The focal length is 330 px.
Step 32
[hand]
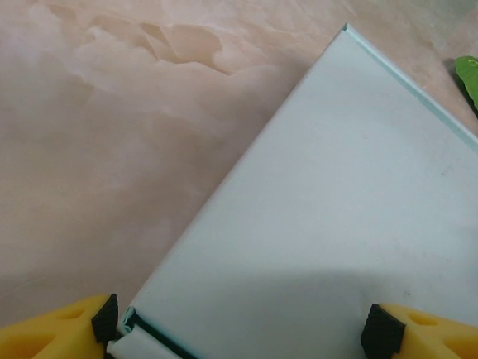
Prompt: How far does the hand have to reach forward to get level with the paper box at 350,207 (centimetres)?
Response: 3.2 cm

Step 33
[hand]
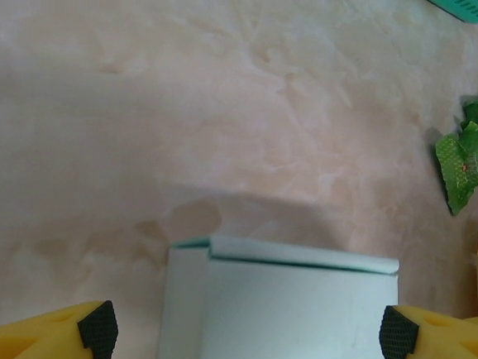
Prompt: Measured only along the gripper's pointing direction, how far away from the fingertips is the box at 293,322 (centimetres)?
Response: 1.9 cm

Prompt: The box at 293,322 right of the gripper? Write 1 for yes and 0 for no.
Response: 1

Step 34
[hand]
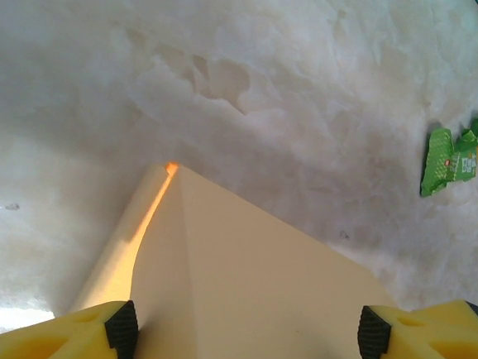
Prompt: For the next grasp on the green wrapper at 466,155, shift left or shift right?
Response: right

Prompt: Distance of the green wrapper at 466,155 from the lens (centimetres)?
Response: 32.3 cm

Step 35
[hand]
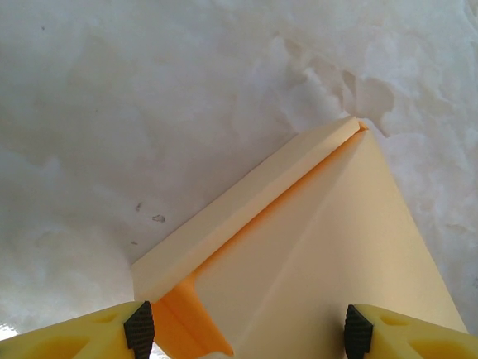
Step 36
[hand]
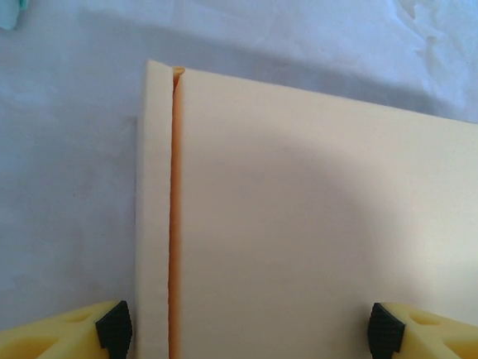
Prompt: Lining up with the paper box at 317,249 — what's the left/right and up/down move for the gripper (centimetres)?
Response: 2.1 cm right / 1.5 cm up

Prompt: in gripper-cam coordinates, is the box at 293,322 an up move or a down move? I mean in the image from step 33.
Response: down

